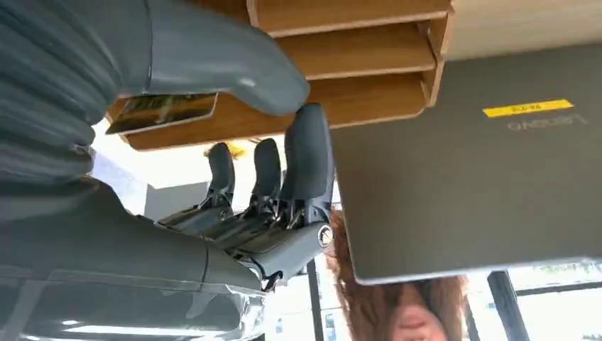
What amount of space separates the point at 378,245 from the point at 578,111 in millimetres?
213

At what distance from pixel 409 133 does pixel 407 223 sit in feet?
0.308

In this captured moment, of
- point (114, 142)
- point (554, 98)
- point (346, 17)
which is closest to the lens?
point (346, 17)

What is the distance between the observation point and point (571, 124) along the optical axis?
24.0 centimetres

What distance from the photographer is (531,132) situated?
0.788ft

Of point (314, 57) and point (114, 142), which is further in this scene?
point (114, 142)

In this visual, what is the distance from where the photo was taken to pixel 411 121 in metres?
0.270

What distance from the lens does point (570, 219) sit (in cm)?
18.2

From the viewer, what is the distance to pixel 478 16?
29.2 cm

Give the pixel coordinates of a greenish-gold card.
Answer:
(163,111)

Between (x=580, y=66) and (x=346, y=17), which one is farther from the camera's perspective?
(x=580, y=66)

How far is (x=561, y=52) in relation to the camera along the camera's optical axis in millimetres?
323

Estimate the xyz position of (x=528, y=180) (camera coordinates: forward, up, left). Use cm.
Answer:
(20.8, -0.5, -15.5)

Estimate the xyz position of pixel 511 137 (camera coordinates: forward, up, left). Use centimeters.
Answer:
(24.0, 2.8, -16.5)

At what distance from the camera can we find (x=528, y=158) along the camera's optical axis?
0.726 feet

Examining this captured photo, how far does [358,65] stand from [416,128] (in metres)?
0.103

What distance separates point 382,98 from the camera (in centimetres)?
20.7

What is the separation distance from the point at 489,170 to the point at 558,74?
16.3 cm
